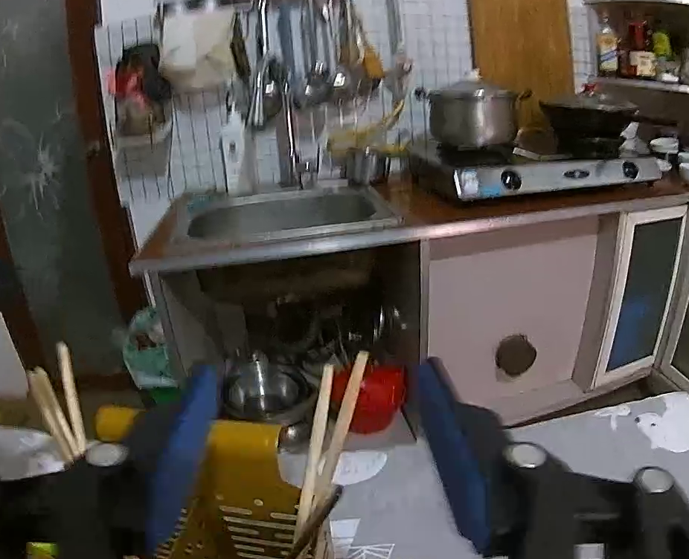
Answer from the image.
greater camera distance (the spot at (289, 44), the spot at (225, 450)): spot at (289, 44)
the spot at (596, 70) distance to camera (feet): 5
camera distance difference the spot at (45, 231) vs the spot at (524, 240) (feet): 1
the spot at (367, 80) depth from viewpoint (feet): 4
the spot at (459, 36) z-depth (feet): 4
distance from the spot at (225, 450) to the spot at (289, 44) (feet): 4
